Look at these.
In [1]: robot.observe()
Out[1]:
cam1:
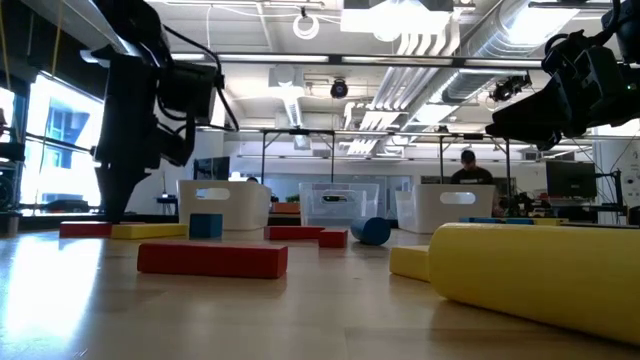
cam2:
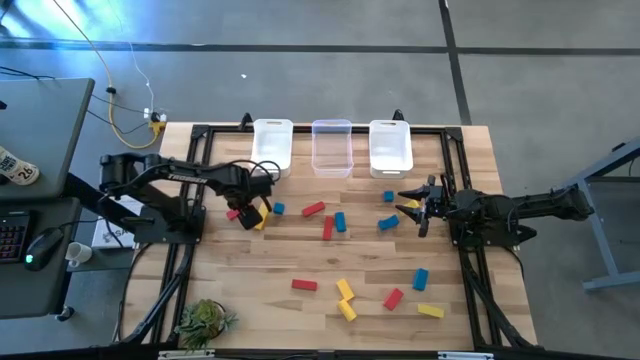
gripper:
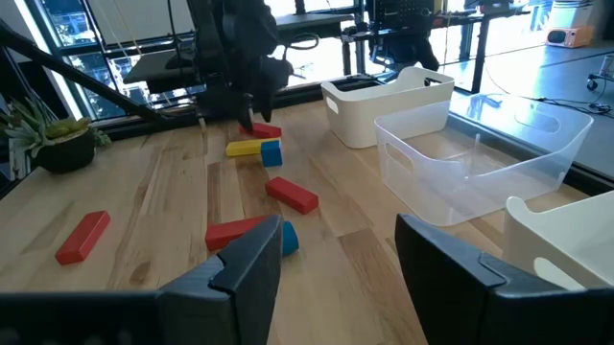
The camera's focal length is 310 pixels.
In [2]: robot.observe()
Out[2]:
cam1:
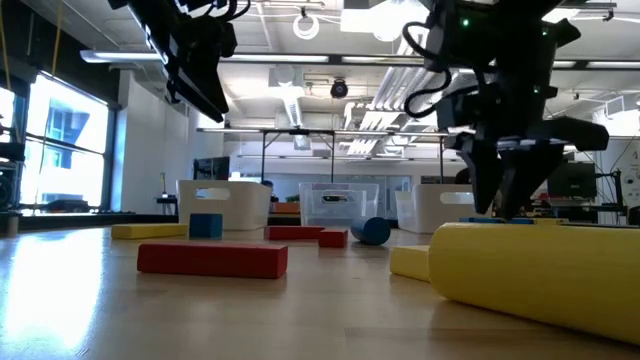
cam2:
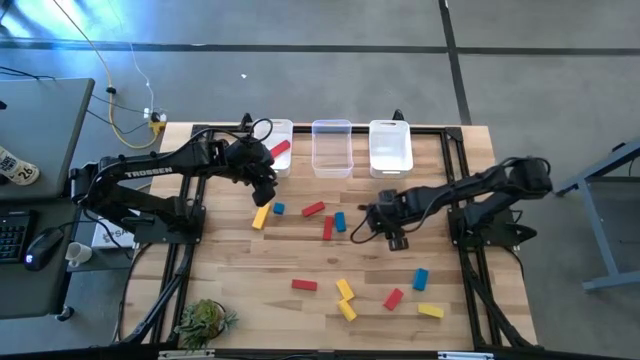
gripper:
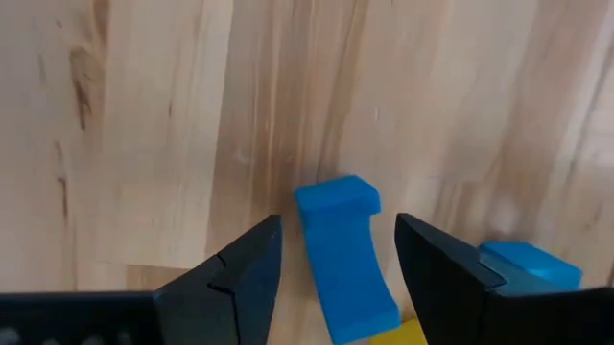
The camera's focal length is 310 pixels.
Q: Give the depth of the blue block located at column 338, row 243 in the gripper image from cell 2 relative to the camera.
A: About 11.9 cm.
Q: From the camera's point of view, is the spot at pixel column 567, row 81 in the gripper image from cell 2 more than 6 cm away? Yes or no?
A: Yes.
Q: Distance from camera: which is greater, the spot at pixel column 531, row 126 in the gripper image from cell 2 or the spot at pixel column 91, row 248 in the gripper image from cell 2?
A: The spot at pixel column 531, row 126 in the gripper image from cell 2.
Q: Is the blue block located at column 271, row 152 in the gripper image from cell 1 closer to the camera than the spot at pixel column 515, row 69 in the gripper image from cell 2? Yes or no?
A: No.
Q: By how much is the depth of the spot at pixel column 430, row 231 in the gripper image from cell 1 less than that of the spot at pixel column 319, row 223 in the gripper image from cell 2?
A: 2.9 cm.
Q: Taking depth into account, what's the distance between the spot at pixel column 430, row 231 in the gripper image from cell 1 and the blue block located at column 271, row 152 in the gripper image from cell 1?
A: About 39.7 cm.
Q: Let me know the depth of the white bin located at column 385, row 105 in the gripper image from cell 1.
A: About 46.7 cm.
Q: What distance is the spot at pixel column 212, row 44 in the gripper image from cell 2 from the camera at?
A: About 12.2 cm.
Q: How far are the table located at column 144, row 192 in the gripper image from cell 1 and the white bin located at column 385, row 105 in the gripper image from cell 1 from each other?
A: About 38.0 cm.
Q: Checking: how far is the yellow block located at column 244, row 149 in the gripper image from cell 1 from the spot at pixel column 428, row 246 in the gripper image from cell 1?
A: About 46.2 cm.
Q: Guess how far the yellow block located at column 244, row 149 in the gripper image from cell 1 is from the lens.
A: About 51.7 cm.
